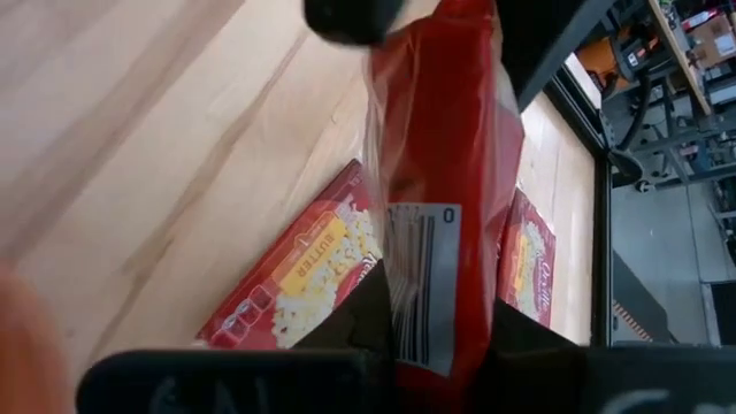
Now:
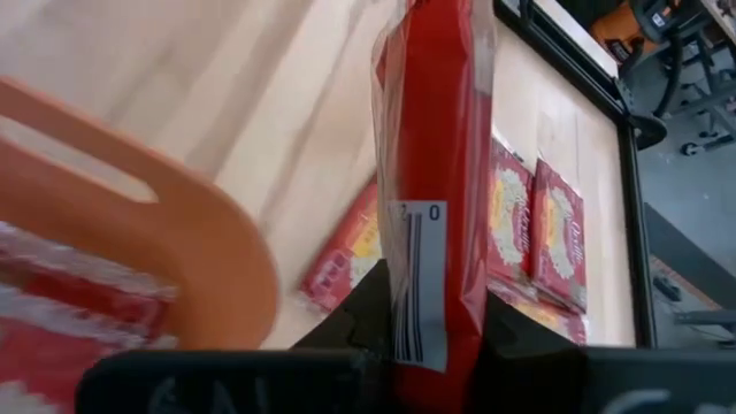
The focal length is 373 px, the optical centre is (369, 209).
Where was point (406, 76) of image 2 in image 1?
moved
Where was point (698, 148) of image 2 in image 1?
[650, 187]
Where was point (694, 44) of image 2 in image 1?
[659, 88]
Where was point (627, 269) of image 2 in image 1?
[589, 315]
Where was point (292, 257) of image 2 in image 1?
[198, 286]
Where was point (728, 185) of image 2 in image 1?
[671, 224]
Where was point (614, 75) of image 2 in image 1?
[599, 107]
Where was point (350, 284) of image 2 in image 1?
[272, 329]
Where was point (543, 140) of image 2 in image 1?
[523, 168]
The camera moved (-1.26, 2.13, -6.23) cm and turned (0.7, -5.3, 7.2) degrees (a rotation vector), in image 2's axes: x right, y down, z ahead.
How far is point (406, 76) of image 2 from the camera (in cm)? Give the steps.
In image 1: it moved, so can't triangulate
Depth ≈ 6.5 cm
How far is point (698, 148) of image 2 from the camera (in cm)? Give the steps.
In image 1: (650, 187)
Lens distortion: small
Corrected for the turn = (650, 187) rotated by (-0.7, 5.3, -7.2) degrees = (703, 150)
Disparity in x = 703 - 698 = 5 px, too small to triangulate
Depth ≈ 336.4 cm
